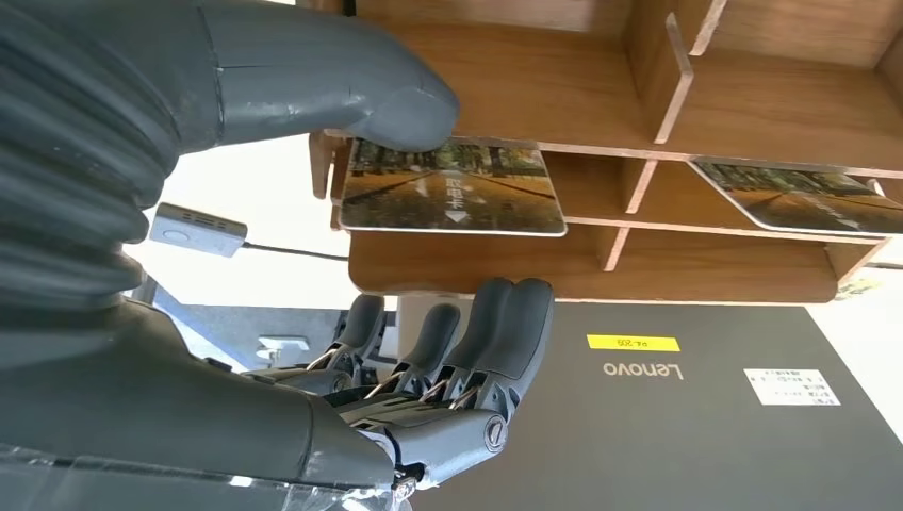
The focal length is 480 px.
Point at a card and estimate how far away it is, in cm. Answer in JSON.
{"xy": [472, 188], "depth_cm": 12.5}
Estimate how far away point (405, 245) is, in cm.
18.0
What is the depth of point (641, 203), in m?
0.165
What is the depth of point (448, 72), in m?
0.153
